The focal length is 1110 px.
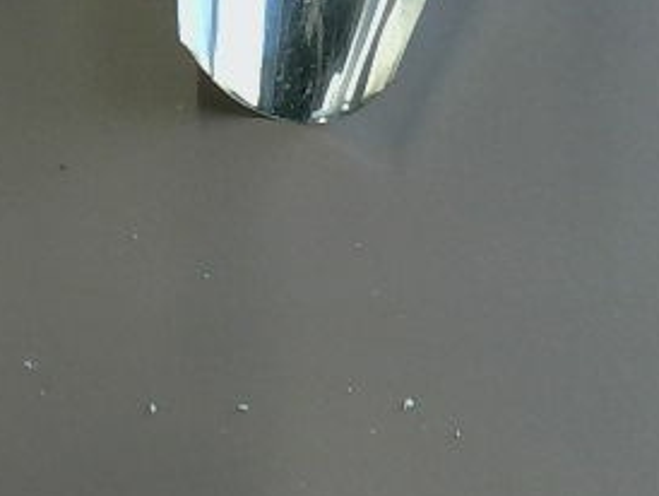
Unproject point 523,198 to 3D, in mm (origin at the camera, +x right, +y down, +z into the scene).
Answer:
(60, -15, 348)

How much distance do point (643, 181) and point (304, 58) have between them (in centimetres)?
11.1

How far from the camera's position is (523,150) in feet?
1.15

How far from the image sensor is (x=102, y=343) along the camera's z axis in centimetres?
35.2

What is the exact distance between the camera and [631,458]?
0.33m

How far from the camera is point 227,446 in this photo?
1.128 feet

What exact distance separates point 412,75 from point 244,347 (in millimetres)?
101

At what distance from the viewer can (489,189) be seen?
34.9cm

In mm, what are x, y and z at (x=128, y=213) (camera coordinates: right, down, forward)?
(-64, -11, 357)

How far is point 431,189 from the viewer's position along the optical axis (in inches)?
13.80

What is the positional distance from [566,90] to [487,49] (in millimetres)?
28

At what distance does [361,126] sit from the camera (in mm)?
355

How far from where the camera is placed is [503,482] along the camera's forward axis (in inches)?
13.21

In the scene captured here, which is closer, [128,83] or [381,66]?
[381,66]

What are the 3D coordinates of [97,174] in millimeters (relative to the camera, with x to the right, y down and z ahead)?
(-75, -23, 360)

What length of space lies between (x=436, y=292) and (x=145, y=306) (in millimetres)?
92

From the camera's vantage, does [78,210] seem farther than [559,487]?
Yes

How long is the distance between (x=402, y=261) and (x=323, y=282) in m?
0.03

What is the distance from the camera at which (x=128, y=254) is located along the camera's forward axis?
1.165 ft

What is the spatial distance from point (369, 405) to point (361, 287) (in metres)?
0.04
